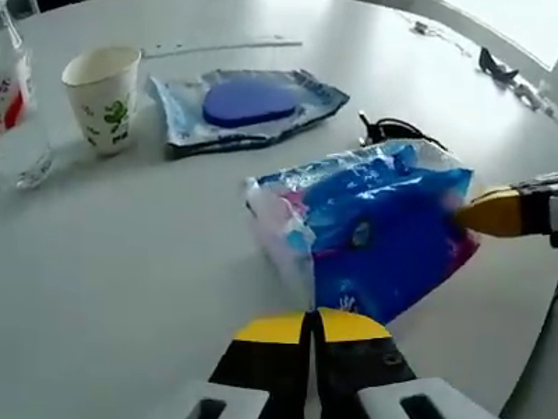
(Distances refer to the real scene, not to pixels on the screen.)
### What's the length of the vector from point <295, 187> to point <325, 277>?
4.7cm

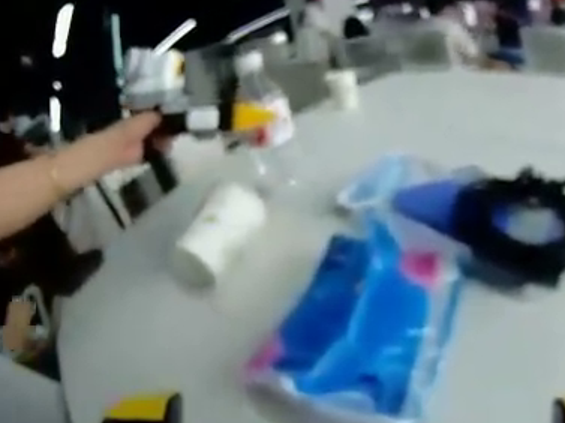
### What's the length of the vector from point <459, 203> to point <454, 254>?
4.8cm

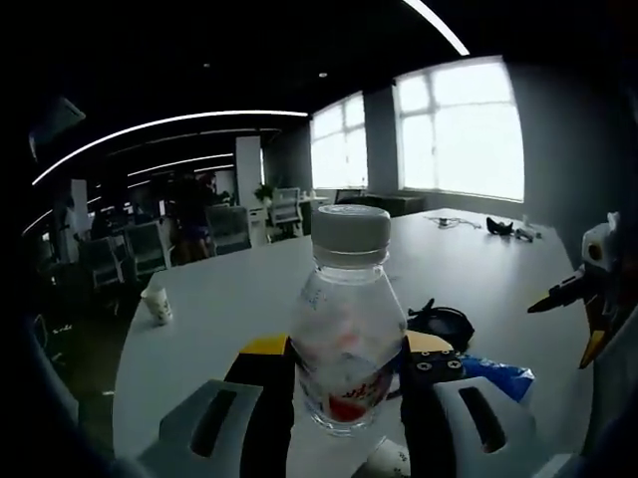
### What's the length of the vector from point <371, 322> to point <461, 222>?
140.2cm

